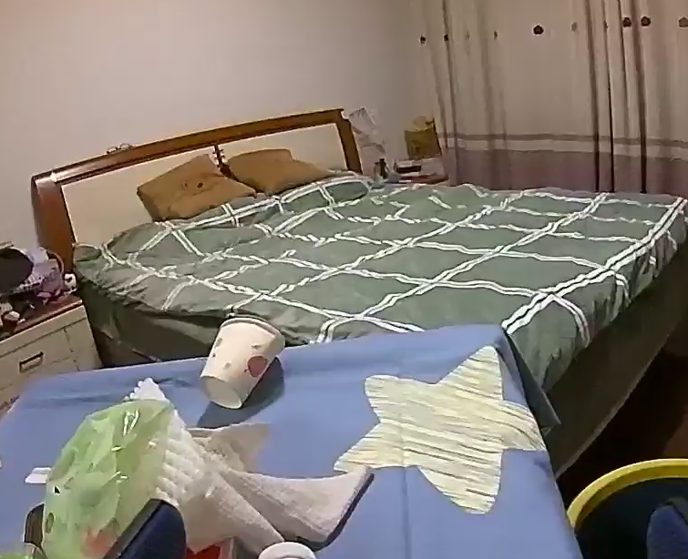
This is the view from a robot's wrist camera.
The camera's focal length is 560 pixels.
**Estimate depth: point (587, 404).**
around 1216 mm

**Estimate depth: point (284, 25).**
around 3108 mm

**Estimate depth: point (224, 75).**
around 2918 mm

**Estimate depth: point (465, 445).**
around 466 mm

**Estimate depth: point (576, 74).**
around 2932 mm

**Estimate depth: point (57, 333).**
around 2069 mm

